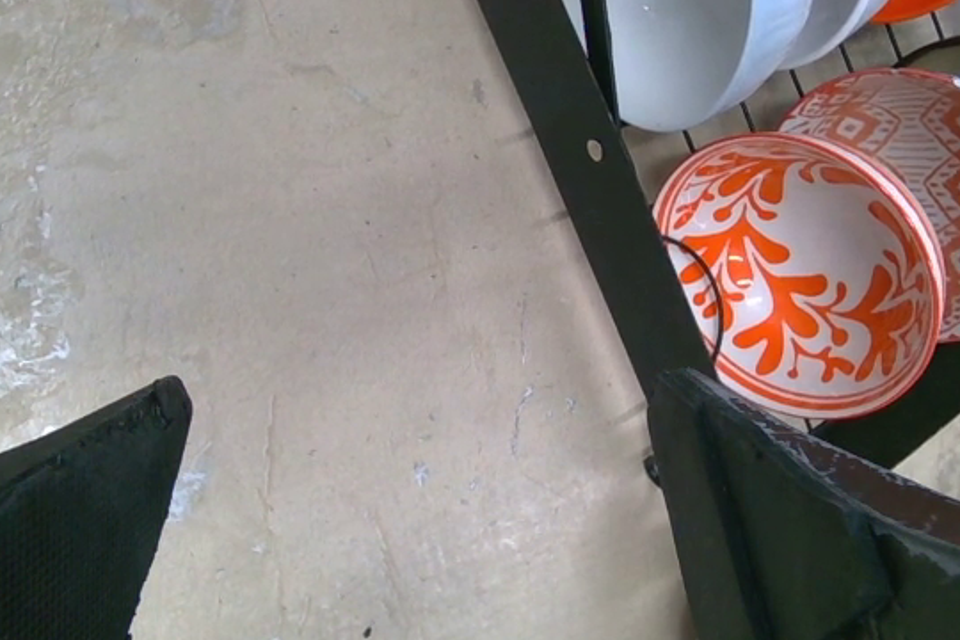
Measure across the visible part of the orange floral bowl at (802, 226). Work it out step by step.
Physical size ≈ 10.7 cm
Edges: (758, 134), (870, 411)
Size in pixels = √((870 − 758)² + (411 − 134)²) = 299 px
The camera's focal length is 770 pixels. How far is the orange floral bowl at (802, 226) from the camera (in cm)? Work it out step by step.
Depth = focal length × physical size ÷ size in pixels = 770 × 10.7 ÷ 299 = 27.6 cm
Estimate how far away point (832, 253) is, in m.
0.273
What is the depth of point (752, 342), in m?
0.300
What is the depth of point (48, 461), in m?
0.099
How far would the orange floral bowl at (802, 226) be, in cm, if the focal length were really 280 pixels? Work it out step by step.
Depth = focal length × physical size ÷ size in pixels = 280 × 10.7 ÷ 299 = 10.0 cm
